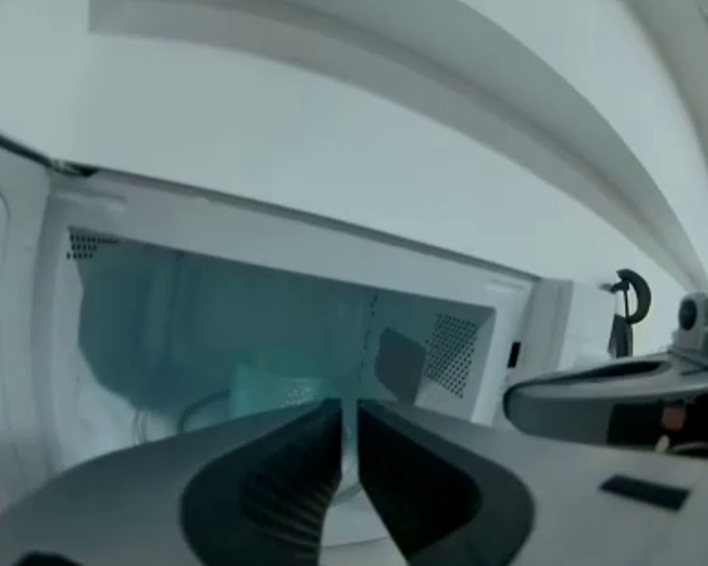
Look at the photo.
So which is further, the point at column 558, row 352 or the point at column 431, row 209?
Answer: point at column 431, row 209
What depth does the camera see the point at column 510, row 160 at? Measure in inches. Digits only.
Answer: 22.1
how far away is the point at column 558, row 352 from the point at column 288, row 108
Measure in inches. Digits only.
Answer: 19.0
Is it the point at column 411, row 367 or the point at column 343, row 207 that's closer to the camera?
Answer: point at column 411, row 367
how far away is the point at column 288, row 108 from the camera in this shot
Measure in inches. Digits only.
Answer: 15.7
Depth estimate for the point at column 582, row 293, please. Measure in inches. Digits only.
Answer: 7.2
